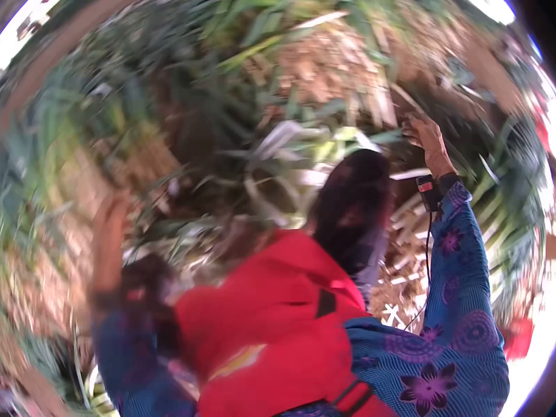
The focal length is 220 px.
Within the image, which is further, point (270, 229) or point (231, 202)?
point (231, 202)

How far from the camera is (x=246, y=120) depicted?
28.09 inches

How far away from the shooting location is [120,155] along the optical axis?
59.5 centimetres

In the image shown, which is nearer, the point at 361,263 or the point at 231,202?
the point at 361,263

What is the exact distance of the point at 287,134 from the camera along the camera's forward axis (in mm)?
660

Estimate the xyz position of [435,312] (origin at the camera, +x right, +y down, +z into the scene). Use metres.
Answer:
(0.311, 0.192, 0.293)

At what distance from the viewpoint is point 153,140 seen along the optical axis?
0.677m

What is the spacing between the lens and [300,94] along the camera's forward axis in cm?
71.3

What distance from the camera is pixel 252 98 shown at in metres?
0.705

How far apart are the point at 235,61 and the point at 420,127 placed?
0.706 metres

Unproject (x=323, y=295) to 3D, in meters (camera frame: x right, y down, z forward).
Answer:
(0.079, 0.144, 0.333)

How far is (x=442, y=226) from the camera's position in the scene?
1.117 ft

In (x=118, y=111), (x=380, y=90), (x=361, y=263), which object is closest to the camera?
(x=361, y=263)

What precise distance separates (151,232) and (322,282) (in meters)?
0.637

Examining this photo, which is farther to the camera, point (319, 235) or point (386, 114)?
point (386, 114)

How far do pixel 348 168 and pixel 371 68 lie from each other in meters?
0.593

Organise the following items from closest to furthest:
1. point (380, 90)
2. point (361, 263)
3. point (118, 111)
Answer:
point (361, 263) < point (118, 111) < point (380, 90)

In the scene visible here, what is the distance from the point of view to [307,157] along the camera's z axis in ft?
2.271

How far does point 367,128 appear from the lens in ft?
2.703

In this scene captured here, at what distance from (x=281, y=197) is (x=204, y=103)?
50.7 centimetres

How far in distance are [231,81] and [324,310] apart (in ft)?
2.676

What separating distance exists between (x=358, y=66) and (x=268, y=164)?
0.570 metres

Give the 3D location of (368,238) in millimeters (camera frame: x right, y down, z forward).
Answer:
(169, 53, 372)
